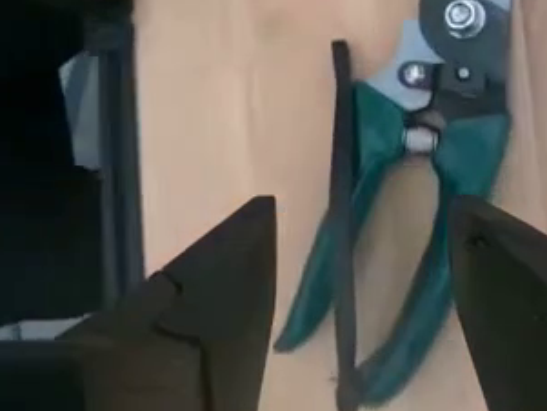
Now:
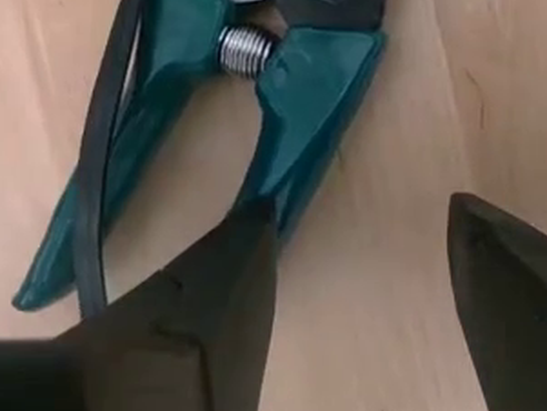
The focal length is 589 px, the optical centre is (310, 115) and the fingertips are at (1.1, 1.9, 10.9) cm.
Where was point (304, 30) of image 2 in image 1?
[457, 120]
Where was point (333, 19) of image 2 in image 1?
[475, 110]
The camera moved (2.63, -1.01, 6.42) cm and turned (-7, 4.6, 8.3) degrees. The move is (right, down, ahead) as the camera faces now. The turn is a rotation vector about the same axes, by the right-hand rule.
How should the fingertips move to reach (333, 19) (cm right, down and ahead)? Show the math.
Match in image 1: (475, 110)
Lens distortion: small
With the camera's turn undone = (475, 110) rotated by (7, -4.6, -8.3) degrees = (419, 18)
Shift in x = 419 − 333 = 86 px
Pixels from centre = 419 − 310 = 109 px
Depth = (focal length × move right − pixels from centre × move ahead) / shift = (589 × 2.63 − 109 × 6.42) / 86 = (1549.07 − 699.78) / 86 = 849.29 / 86 = 9.9 cm
Right of the camera = (x − centre x) × depth / focal length = (333 − 310) × 9.9 / 589 = 0.4 cm
Down from the camera = (y − centre y) × depth / focal length = (19 − 115) × 9.9 / 589 = -1.6 cm
From the fingertips = (right, down, depth) − fingertips = (0.4, -1.6, 9.9) − (1.1, 1.9, 10.9) = (-0.7, -3.5, -1.0) cm
Would closing now pinch that exact spot? no
